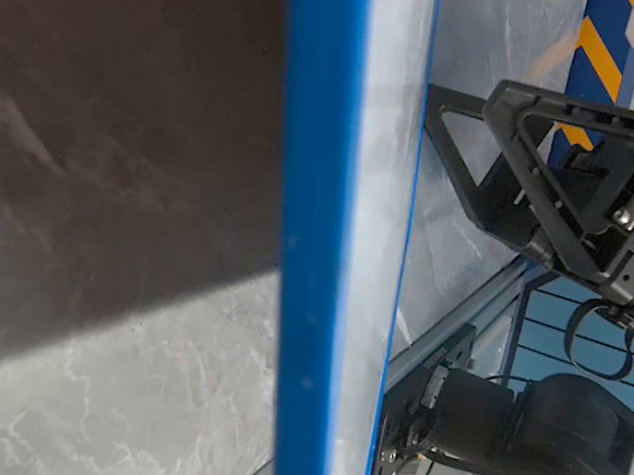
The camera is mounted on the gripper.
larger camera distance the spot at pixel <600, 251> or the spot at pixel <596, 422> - The spot at pixel <596, 422>.
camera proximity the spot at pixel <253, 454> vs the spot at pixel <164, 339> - The spot at pixel <164, 339>.
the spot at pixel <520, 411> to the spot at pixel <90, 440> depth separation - 26.2cm.
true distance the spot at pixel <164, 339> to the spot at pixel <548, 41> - 46.4cm.
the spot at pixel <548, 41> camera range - 54.8cm.
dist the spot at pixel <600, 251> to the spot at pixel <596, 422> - 21.4cm.
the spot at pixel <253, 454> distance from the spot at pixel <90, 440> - 10.6cm.
